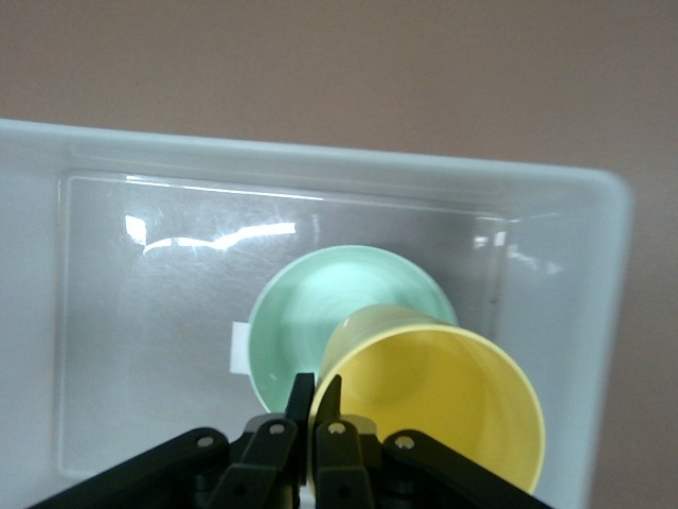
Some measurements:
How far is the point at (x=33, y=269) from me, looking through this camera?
25.6 cm, roughly.
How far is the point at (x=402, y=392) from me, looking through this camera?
20.4 cm, roughly.
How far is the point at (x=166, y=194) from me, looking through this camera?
27.0 cm, roughly.
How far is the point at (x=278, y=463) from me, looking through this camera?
9.9 cm, roughly.
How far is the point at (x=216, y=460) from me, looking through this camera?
10.8 cm, roughly.
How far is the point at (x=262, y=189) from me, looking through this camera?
26.8 cm, roughly.
